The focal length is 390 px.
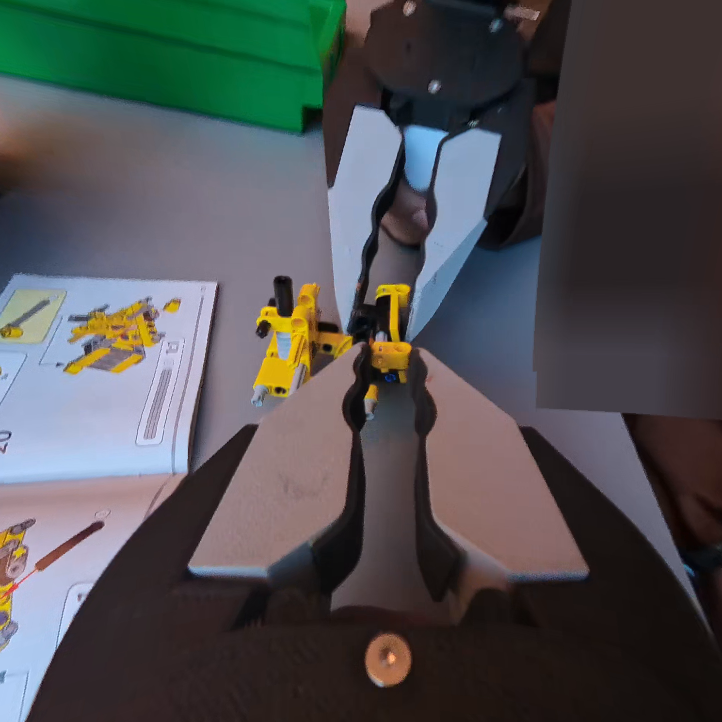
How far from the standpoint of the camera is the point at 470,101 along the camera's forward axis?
177 millimetres

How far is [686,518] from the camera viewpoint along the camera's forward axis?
223 millimetres

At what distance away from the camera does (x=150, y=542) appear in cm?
6.9

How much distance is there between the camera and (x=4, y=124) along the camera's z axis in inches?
12.68

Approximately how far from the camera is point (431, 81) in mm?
181

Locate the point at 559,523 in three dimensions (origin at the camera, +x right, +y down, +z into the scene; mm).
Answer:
(37, 30, 67)

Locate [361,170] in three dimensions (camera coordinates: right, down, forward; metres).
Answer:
(0.001, -0.083, 0.179)

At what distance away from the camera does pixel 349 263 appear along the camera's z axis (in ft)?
0.562

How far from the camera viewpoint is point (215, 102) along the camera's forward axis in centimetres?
36.1

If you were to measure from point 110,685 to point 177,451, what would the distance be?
131 millimetres

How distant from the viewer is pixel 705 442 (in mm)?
235

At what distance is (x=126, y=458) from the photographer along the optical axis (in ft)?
0.558

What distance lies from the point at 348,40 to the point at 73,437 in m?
0.521

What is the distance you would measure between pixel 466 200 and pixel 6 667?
0.721 ft

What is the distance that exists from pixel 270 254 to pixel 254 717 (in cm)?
25.5

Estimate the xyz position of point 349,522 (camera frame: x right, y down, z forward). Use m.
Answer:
(-0.002, 0.030, 0.071)

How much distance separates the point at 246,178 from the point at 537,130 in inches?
8.55
